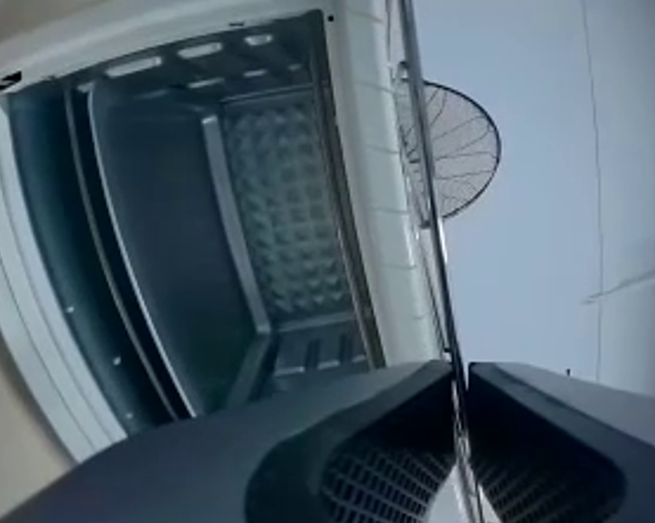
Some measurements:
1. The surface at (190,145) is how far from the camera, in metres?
It's 0.389 metres away.
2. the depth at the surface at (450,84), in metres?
The camera is 1.319 metres from the surface at (450,84).
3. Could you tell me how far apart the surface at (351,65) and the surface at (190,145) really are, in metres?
I get 0.286 metres.
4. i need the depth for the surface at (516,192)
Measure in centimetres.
About 146.2 centimetres from the camera.
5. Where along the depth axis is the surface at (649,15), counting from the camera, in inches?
It's 40.0 inches away.
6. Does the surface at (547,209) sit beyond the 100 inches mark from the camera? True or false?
False
